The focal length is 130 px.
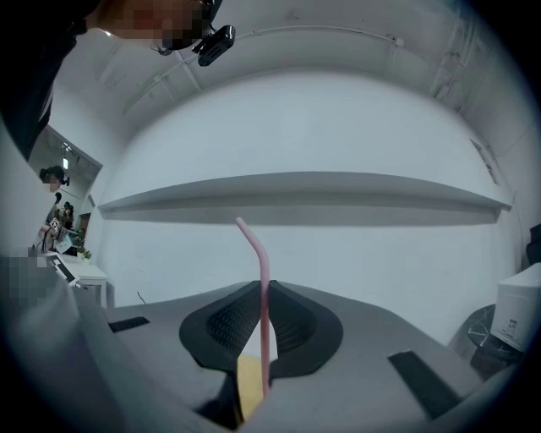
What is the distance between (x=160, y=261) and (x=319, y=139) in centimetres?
105.0

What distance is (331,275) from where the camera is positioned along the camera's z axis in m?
0.44

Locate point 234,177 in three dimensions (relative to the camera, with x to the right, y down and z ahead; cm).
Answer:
(-13.6, -15.0, 46.9)

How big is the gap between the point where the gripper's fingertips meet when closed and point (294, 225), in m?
0.44

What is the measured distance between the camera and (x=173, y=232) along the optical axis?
2.106ft

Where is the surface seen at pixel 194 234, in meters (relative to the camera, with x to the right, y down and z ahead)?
(-0.393, 0.096, 0.608)

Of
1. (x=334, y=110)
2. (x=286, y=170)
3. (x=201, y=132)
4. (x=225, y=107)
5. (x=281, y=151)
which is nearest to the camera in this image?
(x=286, y=170)

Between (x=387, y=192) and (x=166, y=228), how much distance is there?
3.986 ft

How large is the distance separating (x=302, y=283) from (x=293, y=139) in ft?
1.89

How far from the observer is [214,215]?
0.62 meters

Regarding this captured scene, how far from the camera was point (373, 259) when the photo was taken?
0.42 metres

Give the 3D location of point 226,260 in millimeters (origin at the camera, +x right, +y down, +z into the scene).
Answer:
(-192, 195, 538)

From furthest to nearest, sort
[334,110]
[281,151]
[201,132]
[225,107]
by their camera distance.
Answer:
1. [225,107]
2. [201,132]
3. [334,110]
4. [281,151]

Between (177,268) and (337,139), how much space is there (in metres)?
0.98

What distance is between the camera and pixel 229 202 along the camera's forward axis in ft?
2.05

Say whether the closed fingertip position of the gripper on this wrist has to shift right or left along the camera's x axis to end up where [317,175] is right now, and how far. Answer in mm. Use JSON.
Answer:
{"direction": "right", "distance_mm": 175}

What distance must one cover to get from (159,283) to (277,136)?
1.01 meters

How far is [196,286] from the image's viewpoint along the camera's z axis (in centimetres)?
52.2

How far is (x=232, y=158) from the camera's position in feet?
1.65

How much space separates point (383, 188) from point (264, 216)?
21.27 inches

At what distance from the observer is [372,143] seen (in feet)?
1.33

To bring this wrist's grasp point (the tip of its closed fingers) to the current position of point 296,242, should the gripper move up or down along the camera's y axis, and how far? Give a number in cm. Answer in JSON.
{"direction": "down", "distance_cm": 5.2}

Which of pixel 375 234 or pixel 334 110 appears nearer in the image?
pixel 375 234

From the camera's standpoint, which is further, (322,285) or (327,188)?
(327,188)

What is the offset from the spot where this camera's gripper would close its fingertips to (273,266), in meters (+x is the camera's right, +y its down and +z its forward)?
(0.020, 0.150, 0.386)

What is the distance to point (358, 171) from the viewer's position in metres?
0.38
